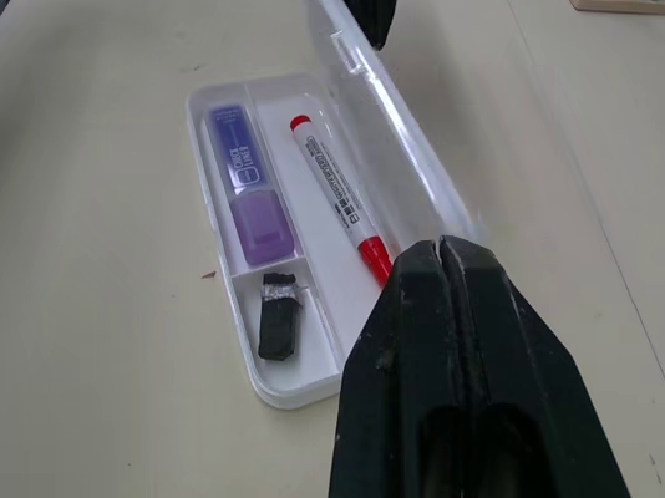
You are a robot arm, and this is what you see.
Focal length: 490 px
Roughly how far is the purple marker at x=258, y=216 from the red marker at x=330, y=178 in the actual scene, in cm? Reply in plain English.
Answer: The distance separating the purple marker at x=258, y=216 and the red marker at x=330, y=178 is roughly 5.0 cm.
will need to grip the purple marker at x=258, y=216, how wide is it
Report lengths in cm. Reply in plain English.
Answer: Side to side, the width of the purple marker at x=258, y=216 is about 2.4 cm.
